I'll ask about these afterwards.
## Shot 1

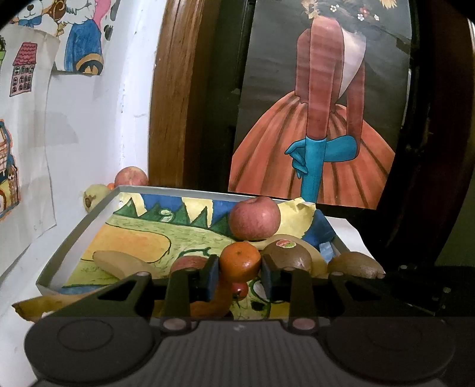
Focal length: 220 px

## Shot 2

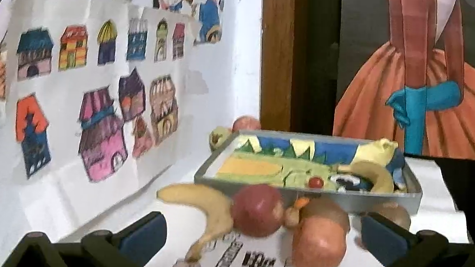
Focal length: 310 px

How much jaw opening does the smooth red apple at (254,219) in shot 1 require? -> Best guess: 7 cm.
